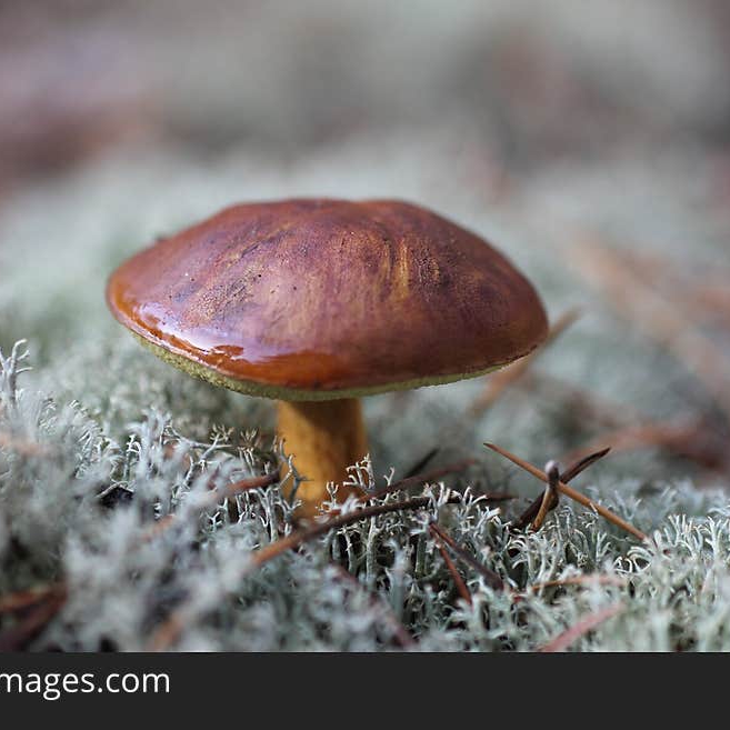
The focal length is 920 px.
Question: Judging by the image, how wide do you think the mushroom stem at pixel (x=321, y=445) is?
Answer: Approx. 0.6 inches

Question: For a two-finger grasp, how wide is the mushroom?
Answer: Approx. 2.5 inches

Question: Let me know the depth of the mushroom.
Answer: Approx. 5.1 inches

